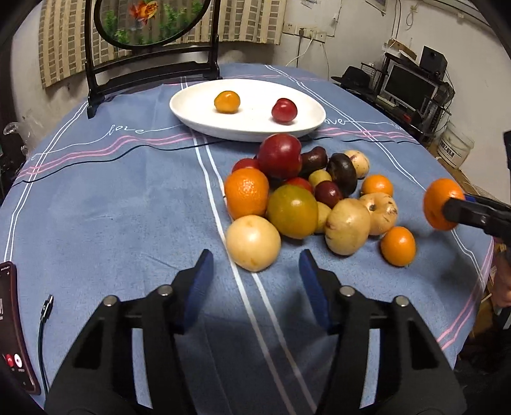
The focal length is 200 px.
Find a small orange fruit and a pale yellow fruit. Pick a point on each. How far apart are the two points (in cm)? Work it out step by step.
Small orange fruit: pixel (226, 101), depth ≈ 27.6 cm
Pale yellow fruit: pixel (253, 242), depth ≈ 12.3 cm
Difference across the image ≈ 18.8 cm
Depth difference = 27.6 - 12.3 = 15.3 cm
Straight-line distance = √(difference across the image² + depth difference²) = √(18.8² + 15.3²) = 24.2 cm
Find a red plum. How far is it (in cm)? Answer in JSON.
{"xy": [284, 110], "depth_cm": 26.5}
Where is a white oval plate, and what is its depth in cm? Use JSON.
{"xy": [191, 105], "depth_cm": 29.2}
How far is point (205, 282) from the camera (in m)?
0.101
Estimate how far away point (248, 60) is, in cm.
97.1
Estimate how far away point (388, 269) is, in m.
0.141
